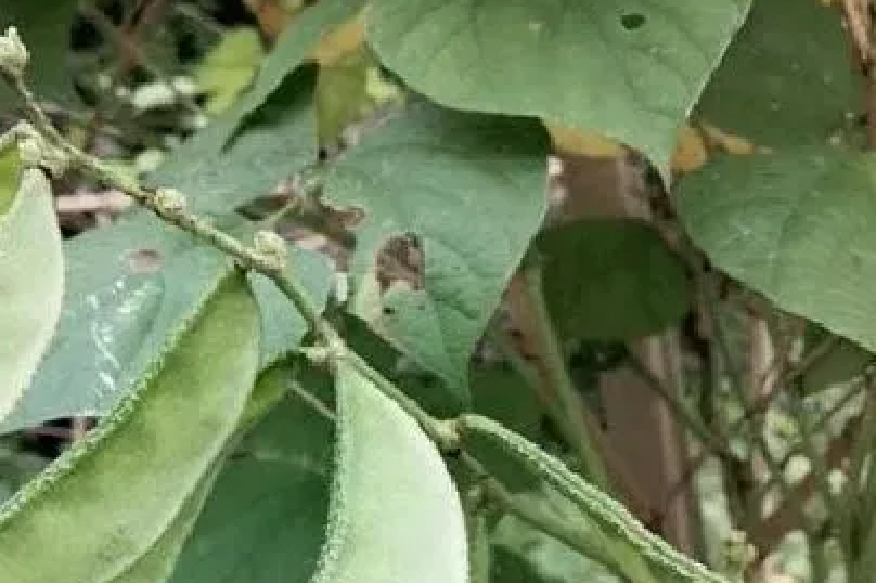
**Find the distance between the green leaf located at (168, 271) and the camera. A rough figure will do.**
About 47 centimetres.

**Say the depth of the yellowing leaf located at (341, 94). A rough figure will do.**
About 64 centimetres.

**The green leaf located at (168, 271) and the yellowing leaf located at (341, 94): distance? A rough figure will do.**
About 18 centimetres.

